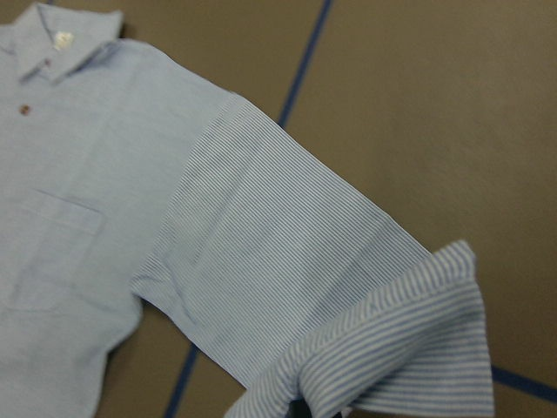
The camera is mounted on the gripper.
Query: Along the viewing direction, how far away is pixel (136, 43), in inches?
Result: about 19.1 in
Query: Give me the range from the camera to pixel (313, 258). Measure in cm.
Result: about 34.1 cm
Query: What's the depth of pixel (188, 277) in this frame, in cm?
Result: about 36.2 cm
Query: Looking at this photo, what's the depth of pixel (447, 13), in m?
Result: about 0.395 m
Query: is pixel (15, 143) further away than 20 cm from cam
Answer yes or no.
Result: yes
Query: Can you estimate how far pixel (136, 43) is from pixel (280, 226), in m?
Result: about 0.305 m
